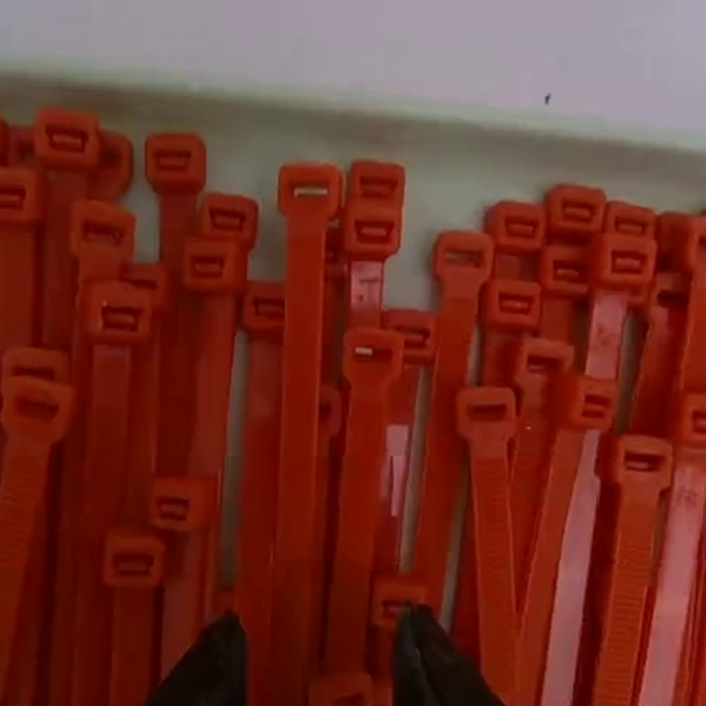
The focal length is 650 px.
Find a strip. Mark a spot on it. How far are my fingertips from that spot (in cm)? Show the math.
Where the fingertips would meet: at (322, 641), depth ~ 9.5 cm
Strip: at (462, 258), depth ~ 10.9 cm
Ahead = object depth - fingertip depth = 10.9 - 9.5 = 1.4 cm
Right of the fingertips ~ 2.4 cm
Down from the fingertips ~ -5.9 cm
Total distance = sqrt(ahead**2 + right**2 + down**2) = sqrt(1.4**2 + 2.4**2 + (-5.9)**2) = 6.5 cm
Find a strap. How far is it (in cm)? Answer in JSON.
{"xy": [640, 462], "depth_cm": 10.7}
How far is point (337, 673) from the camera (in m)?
0.103
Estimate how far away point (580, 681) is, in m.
0.108
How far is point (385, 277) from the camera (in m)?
0.110
